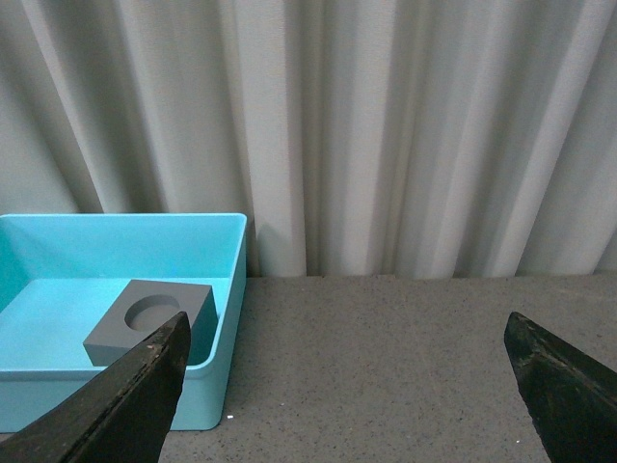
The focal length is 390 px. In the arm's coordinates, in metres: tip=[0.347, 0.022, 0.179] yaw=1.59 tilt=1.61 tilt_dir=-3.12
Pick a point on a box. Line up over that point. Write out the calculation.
Box: at (216, 385)
Where the gripper would land: below the image
Offset right in the image ≈ -0.094 m
Offset up in the image ≈ 0.153 m
Image right, in the arm's axes = (cos(yaw), sin(yaw)) = (cos(1.59), sin(1.59)) = (-0.019, 1.000)
Image up, in the arm's axes = (-sin(yaw), cos(yaw)) = (-1.000, -0.019)
Move = offset right * image right + offset up * image up = -0.094 * (-0.019, 1.000) + 0.153 * (-1.000, -0.019) = (-0.151, -0.097) m
Goal = tip + move = (0.347, 0.022) + (-0.151, -0.097) = (0.196, -0.075) m
Length of the move = sqrt((-0.151)^2 + (-0.097)^2) = 0.179 m
Lined up already (within 0.02 m)? 0.179 >= 0.02, so no
